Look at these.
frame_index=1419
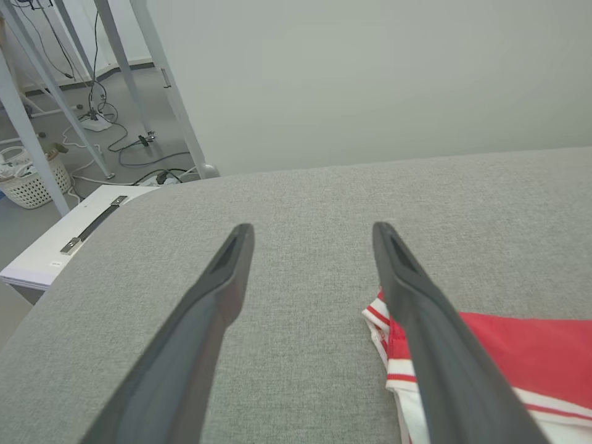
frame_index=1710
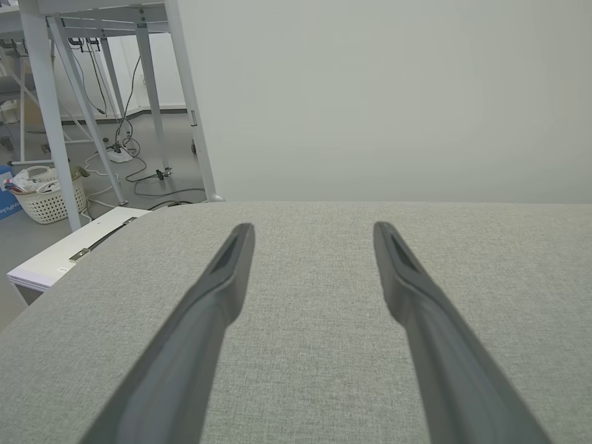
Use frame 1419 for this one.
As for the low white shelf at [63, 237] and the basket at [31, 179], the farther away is the basket.
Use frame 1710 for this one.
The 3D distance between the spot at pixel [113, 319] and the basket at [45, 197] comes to 123 cm.
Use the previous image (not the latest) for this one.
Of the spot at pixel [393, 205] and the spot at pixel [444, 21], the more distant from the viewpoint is the spot at pixel [444, 21].
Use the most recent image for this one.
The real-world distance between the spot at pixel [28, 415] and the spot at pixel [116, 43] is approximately 296 cm.
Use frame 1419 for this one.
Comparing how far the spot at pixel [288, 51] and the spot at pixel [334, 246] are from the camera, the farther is the spot at pixel [288, 51].
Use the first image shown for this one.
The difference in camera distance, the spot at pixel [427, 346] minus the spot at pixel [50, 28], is -186 cm.
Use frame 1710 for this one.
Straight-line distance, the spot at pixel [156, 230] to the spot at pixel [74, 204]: 81 cm.
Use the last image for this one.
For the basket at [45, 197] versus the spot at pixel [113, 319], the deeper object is the basket at [45, 197].
